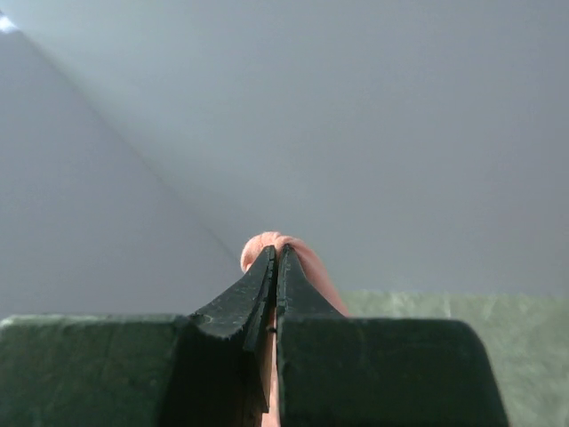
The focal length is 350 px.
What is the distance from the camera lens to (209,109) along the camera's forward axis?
66.2cm

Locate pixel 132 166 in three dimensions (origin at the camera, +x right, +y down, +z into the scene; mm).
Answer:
(-392, -111, 859)

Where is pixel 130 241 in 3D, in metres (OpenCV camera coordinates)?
(-0.386, 0.071, 0.832)

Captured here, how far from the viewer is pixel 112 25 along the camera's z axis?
0.612 meters

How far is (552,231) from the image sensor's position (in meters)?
0.547

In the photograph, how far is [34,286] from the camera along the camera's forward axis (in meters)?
0.679

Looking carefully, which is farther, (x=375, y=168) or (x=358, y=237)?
(x=358, y=237)

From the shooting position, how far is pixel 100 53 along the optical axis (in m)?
0.672

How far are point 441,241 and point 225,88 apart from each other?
48.5cm

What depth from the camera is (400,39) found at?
0.439m

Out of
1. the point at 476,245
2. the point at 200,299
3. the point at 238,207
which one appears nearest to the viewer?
the point at 476,245

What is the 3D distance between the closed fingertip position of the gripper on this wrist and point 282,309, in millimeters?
67

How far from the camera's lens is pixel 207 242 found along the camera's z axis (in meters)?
1.004

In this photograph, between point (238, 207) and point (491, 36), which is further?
point (238, 207)

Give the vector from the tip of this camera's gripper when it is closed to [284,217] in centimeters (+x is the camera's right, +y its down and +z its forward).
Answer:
(-1.0, -0.5, 65.7)

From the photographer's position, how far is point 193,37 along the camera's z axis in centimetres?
56.2

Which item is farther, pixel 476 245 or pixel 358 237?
pixel 358 237

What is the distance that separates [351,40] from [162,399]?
50.7 cm

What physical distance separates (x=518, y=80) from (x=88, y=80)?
31.16 inches

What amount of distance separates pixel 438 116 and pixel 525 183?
167 mm

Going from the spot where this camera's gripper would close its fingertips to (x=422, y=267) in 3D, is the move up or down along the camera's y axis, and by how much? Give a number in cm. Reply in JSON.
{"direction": "down", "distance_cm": 9.9}

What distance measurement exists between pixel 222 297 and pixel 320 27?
0.469 metres

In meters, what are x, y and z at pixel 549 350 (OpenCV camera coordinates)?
(0.431, 0.231, 0.577)

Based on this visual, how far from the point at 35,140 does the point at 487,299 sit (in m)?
0.977

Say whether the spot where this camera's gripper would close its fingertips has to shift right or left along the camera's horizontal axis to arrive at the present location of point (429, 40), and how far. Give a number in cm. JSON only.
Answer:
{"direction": "right", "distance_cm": 17.5}

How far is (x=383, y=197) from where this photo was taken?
0.638 metres

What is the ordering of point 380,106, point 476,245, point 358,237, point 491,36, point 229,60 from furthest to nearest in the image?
point 358,237 → point 476,245 → point 229,60 → point 380,106 → point 491,36
